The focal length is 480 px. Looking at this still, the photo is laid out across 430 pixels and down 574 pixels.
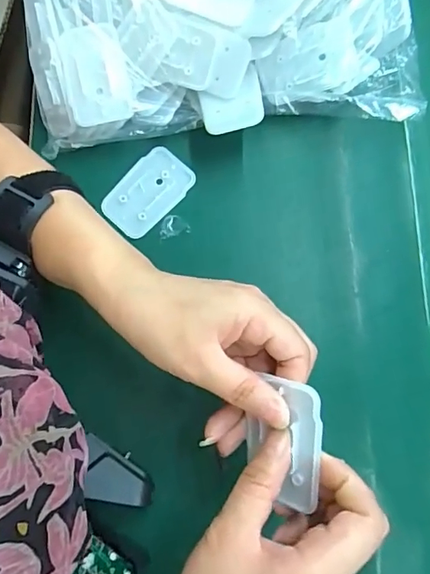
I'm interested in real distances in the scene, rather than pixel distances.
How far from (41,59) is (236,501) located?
1.042 feet

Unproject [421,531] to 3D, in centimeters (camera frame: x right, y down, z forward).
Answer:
(13.5, 15.8, 32.9)

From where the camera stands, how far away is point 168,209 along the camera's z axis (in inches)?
14.19

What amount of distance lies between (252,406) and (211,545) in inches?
2.53

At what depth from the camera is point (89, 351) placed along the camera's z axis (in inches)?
12.93

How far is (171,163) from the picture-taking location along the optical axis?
36.3 cm

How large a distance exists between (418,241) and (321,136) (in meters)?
0.105

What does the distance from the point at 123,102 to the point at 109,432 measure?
230mm

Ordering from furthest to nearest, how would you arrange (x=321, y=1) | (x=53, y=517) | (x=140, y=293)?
(x=321, y=1) > (x=140, y=293) > (x=53, y=517)

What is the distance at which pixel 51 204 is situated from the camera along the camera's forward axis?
0.921 ft

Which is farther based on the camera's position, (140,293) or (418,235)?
(418,235)

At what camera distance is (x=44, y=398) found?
234mm

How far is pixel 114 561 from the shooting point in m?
0.308

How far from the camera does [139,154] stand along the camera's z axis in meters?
0.367

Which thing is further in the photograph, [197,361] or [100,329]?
[100,329]

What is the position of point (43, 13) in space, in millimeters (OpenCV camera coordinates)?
(-122, -194, 322)

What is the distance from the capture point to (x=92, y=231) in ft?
0.913

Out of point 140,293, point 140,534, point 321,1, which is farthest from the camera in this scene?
point 140,534

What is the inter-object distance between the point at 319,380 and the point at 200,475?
0.355 ft

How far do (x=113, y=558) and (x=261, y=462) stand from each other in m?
0.125

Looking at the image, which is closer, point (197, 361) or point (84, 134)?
point (197, 361)

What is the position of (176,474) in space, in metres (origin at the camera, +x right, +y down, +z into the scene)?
(-0.026, 0.124, 0.339)

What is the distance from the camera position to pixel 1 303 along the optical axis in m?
0.235
